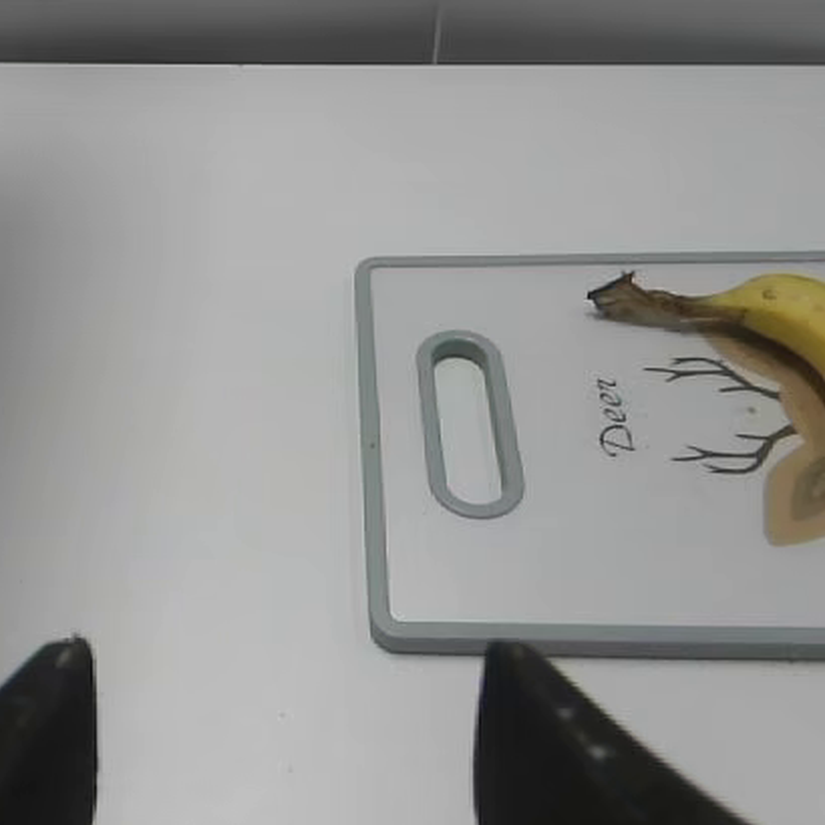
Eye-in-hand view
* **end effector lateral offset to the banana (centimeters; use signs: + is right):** +23.3
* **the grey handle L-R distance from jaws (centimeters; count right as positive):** +9.3
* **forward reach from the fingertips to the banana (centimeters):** 33.7
